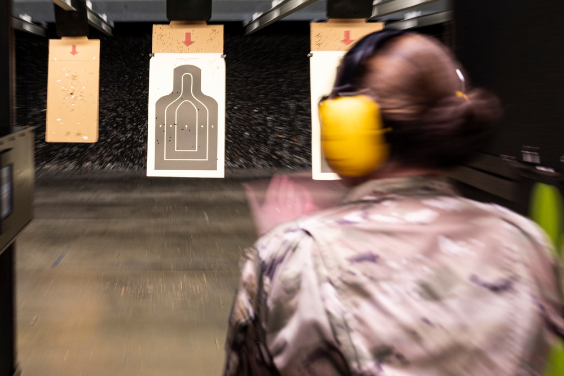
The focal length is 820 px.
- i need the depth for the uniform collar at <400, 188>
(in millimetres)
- I'd estimate 1144 millimetres.
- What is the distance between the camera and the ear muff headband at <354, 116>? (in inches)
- It's roughly 45.2 inches from the lens.
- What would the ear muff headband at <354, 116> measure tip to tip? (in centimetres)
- Roughly 19.7 centimetres at its longest.
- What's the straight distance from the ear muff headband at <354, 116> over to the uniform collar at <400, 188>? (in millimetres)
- About 120 millimetres.
